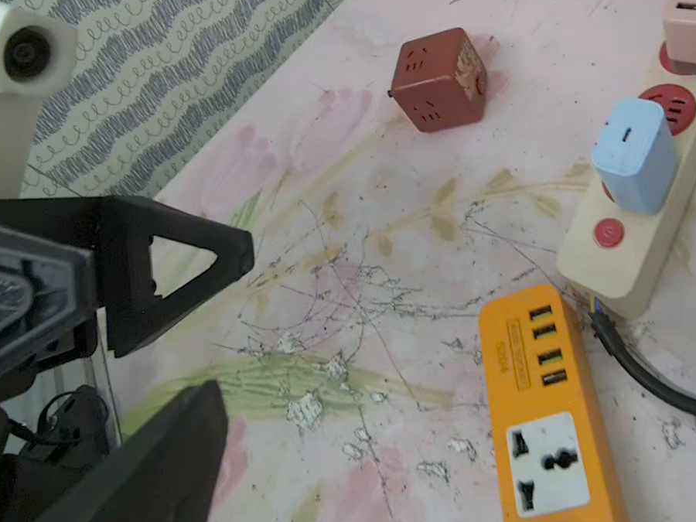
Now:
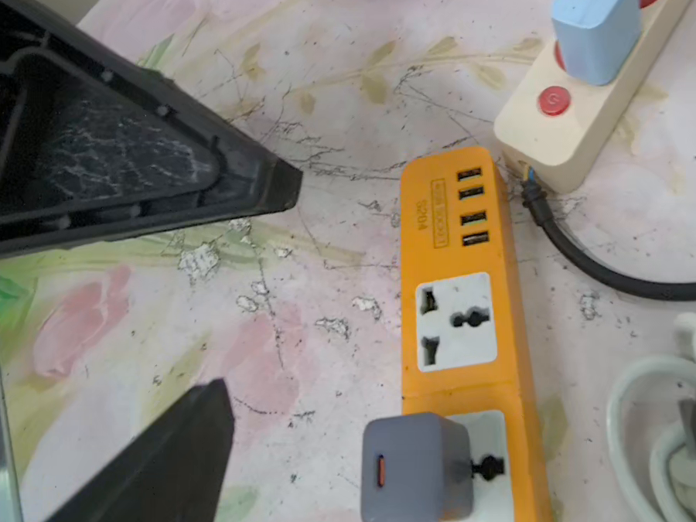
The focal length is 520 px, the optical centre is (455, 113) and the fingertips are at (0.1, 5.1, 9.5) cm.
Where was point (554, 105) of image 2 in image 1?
[610, 237]
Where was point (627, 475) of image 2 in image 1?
out of view
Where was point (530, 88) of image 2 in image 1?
[585, 222]
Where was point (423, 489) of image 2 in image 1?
out of view
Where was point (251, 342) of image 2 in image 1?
[360, 490]
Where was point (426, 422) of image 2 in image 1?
out of view
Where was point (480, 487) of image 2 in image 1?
out of view
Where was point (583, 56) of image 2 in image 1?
[629, 191]
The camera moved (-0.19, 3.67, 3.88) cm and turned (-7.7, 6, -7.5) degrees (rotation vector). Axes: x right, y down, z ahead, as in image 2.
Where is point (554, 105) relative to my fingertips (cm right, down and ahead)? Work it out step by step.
Same point in image 1: (610, 237)
Lens distortion: small, but non-square pixels can throw off triangulation
Depth by eye ≈ 25.9 cm
Right of the camera = (x - centre x) × depth / focal length = (554 - 455) × 25.9 / 520 = 4.9 cm
Down from the camera = (y - centre y) × depth / focal length = (105 - 113) × 25.9 / 520 = -0.4 cm
Offset = (right, down, depth) - fingertips = (4.9, -0.4, 25.9) - (0.1, 5.1, 9.5) = (4.8, -5.5, 16.4) cm
Would closing now pinch that exact spot? no
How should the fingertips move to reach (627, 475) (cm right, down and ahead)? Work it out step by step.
Same point in image 1: out of view, so can't triangulate
Depth by eye ≈ 18.9 cm
Right of the camera ≈ 6.3 cm
Down from the camera ≈ 12.3 cm
Offset = (right, down, depth) - fingertips = (6.3, 12.3, 18.9) - (0.1, 5.1, 9.5) = (6.2, 7.2, 9.4) cm
Would closing now pinch that exact spot? no
